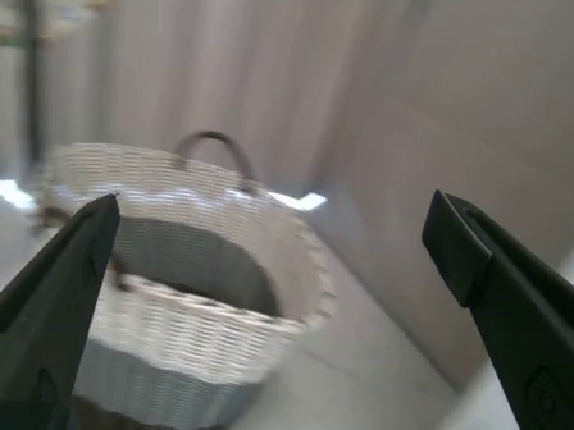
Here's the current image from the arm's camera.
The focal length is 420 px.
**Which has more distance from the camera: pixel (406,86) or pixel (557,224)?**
Pixel (406,86)

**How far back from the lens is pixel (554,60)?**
37.4 in

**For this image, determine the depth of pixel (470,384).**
41.3 in

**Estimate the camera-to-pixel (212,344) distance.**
19.8 in

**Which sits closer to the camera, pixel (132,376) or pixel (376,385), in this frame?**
Pixel (132,376)

